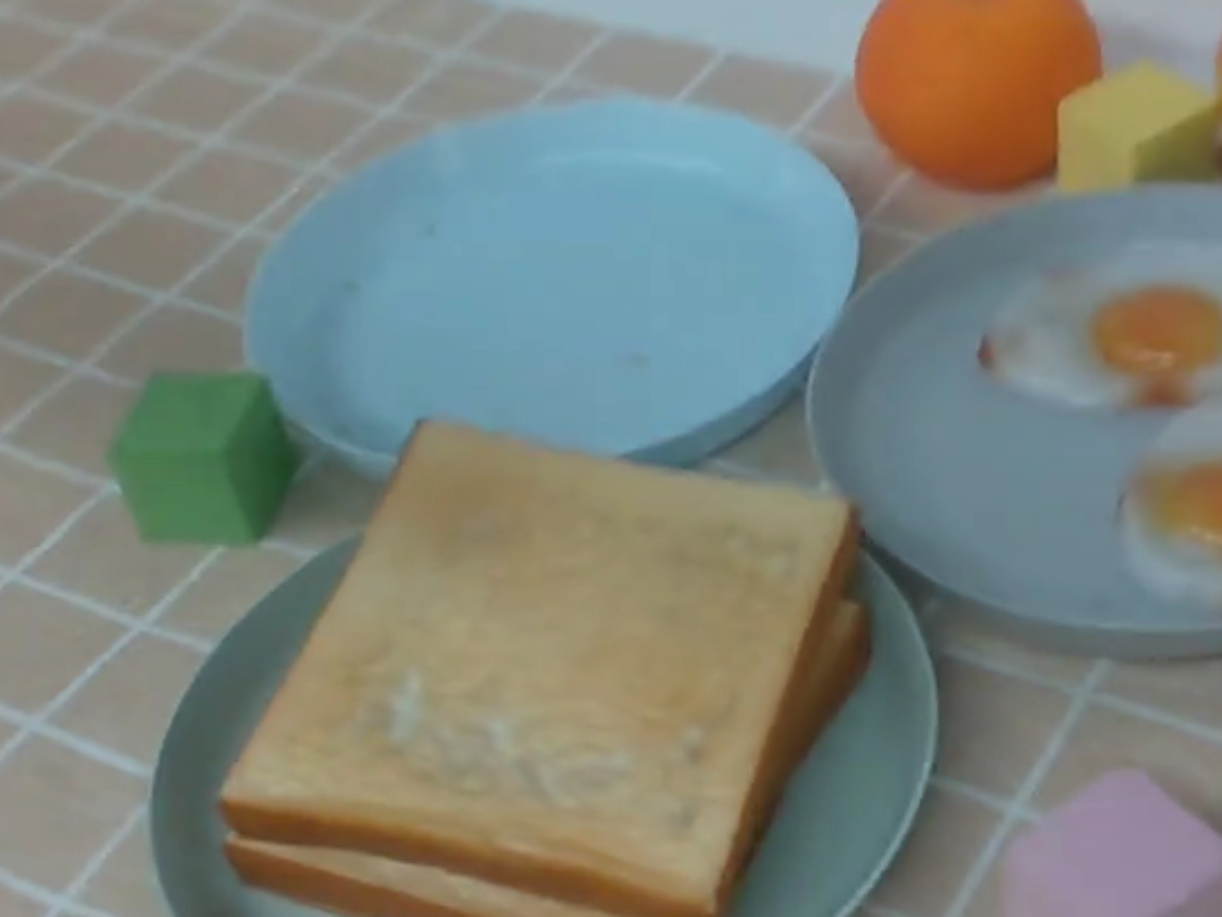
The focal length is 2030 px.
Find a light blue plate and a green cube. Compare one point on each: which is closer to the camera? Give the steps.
Light blue plate: at (568, 281), depth ≈ 63.3 cm
Green cube: at (198, 456), depth ≈ 54.7 cm
Compare the depths: 54.7 < 63.3
Closer to the camera: green cube
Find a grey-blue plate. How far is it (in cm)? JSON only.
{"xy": [985, 471], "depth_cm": 55.3}
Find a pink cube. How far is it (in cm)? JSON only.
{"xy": [1115, 871], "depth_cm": 41.5}
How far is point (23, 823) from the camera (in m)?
0.50
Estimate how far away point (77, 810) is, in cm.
50.4
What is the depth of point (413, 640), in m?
0.47
